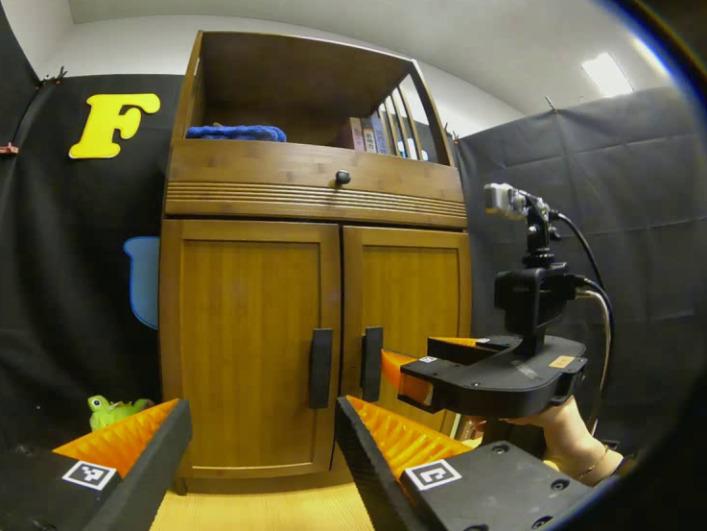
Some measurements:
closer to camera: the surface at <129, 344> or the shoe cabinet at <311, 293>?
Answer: the shoe cabinet at <311, 293>
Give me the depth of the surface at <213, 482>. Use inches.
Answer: 16.6 inches
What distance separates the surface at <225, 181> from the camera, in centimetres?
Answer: 44.3 centimetres
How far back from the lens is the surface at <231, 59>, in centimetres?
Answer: 62.1 centimetres
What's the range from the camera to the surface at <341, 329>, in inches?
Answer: 19.8 inches
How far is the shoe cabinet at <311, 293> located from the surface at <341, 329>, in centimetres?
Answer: 8.7 centimetres
